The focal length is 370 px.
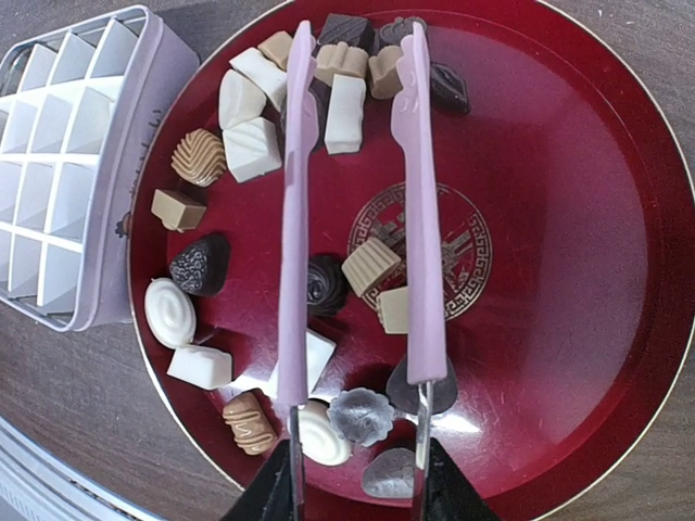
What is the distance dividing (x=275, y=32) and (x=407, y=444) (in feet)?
0.749

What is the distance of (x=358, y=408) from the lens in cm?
15.7

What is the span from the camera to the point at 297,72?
10.2 centimetres

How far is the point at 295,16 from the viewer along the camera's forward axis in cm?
17.0

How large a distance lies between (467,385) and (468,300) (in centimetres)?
4.3

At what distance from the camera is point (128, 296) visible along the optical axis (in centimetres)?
17.9

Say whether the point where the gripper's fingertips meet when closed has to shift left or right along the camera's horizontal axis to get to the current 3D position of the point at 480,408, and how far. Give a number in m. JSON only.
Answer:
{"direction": "right", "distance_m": 0.062}

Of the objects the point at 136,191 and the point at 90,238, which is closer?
the point at 90,238

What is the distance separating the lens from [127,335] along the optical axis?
20.1 centimetres

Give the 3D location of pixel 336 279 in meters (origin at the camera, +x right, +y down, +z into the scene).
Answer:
(-0.008, 0.010, 0.167)

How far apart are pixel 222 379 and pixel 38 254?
15.7cm

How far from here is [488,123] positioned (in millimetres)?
171

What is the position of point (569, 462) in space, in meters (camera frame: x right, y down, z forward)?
(0.116, 0.110, 0.153)

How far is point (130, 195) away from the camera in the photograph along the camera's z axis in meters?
0.169

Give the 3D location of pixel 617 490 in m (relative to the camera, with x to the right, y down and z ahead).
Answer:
(0.162, 0.143, 0.154)

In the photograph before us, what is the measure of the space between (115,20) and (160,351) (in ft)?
0.641

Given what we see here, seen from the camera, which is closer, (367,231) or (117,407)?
(367,231)

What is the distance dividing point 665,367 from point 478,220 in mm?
129

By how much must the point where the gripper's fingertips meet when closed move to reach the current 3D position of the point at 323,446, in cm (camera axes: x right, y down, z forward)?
(-1.6, 3.7, 7.1)

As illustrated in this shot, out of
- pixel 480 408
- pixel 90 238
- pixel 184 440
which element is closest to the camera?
pixel 90 238

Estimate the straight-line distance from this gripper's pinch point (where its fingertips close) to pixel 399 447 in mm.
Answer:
88

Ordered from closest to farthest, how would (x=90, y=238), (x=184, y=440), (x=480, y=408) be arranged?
(x=90, y=238) → (x=480, y=408) → (x=184, y=440)

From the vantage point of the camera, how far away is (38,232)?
0.155m

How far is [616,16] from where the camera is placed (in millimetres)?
162

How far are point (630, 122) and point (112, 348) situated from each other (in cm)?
34.3

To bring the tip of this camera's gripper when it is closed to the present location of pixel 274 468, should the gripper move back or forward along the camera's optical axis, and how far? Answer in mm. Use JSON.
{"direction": "back", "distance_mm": 17}
